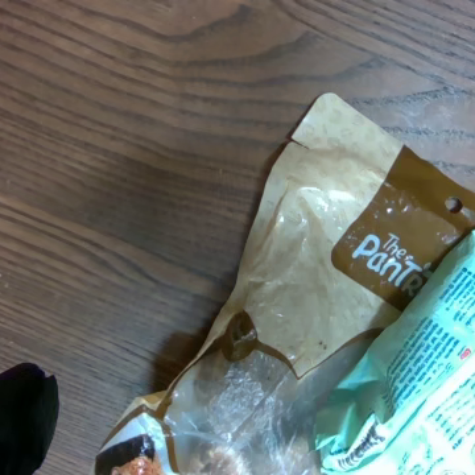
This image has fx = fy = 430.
(1) With the photo rotated by one half turn, is the brown snack pouch at 360,264 to the left or right of the teal packet at 465,356?
Solution: right
(2) To bring the teal packet at 465,356 horizontally closer to the brown snack pouch at 360,264, is moving it leftward in the image the wrong way?
Solution: no
